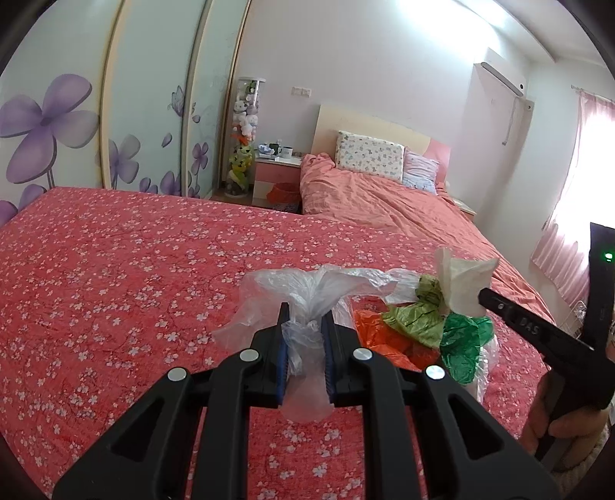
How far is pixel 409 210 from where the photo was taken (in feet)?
5.057

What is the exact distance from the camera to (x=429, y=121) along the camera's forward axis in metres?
2.006

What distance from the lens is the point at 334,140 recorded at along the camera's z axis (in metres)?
2.056

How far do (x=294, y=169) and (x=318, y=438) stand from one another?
6.473ft

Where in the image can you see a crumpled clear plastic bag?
[307, 296]

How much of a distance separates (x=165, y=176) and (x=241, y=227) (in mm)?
1227

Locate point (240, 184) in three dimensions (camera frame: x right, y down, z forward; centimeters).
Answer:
(-63.9, -64.4, 218.3)

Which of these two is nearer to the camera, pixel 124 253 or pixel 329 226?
pixel 124 253

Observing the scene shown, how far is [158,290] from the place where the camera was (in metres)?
0.228

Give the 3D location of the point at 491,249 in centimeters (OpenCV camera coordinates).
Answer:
(131.6, -1.0, 131.4)

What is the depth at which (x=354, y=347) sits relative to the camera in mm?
81

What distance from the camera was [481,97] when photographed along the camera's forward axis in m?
1.761

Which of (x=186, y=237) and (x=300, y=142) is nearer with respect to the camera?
(x=186, y=237)

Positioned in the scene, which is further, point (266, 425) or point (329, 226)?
point (329, 226)

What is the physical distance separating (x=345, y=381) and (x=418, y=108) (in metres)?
2.673

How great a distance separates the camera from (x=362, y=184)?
172.7 cm

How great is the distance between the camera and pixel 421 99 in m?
1.876

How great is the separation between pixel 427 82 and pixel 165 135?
8.022ft
